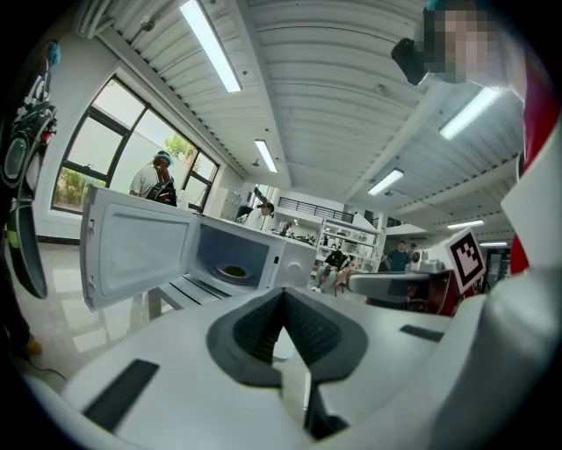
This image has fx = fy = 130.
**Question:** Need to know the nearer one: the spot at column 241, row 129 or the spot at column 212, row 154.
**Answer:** the spot at column 241, row 129

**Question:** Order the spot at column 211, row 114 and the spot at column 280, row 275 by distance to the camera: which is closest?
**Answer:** the spot at column 280, row 275

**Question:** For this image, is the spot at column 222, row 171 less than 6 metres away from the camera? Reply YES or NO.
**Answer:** YES

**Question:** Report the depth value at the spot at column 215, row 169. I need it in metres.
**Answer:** roughly 2.93 metres

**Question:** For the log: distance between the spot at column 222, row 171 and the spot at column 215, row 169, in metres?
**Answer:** roughly 0.20 metres

